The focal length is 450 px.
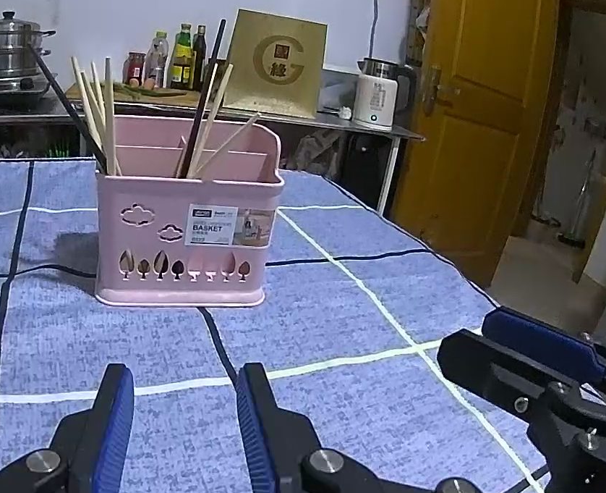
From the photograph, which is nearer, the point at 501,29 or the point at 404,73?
the point at 404,73

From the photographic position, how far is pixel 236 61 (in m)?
1.240

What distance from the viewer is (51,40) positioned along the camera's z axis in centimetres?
132.8

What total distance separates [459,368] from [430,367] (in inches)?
8.86

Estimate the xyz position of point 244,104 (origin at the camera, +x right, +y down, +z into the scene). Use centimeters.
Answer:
(-16.7, -43.4, 131.0)

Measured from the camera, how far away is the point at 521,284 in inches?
97.19

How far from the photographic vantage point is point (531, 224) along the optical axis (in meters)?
3.367

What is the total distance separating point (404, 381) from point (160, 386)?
183 millimetres

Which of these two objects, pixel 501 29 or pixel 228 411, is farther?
pixel 501 29

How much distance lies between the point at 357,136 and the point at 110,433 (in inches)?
71.08

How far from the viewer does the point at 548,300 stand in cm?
235.9

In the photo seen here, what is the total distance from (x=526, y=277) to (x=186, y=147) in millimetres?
2725

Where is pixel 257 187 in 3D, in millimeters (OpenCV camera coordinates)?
(-34, -45, 338)

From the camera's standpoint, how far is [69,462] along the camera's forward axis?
0.069 metres

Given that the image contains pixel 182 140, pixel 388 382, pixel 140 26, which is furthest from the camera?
pixel 140 26

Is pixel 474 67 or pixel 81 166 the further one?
pixel 474 67

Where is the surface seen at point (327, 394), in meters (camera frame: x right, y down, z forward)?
(0.020, 0.102, 0.299)

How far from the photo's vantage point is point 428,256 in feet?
1.821

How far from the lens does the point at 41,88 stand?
1.044 m

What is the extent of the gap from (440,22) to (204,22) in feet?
2.946

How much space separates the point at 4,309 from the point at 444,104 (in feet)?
5.479

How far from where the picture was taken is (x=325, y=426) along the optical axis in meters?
0.273

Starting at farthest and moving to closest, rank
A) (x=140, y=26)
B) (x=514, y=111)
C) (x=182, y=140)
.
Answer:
(x=514, y=111) → (x=140, y=26) → (x=182, y=140)
